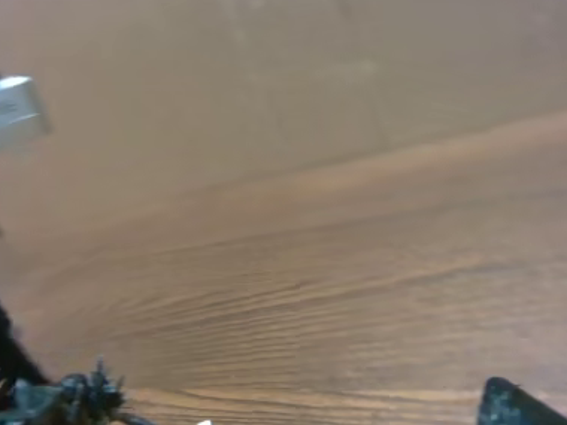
> how far behind the spot at <433, 211>, depth-wise, is the spot at <252, 108> in millimetres?
204mm
> how far behind the spot at <94, 346>, depth-wise, is the spot at <126, 57> in millimetres?
198mm
> Depth of the spot at <339, 228> from the viewer in millimetres?
500mm
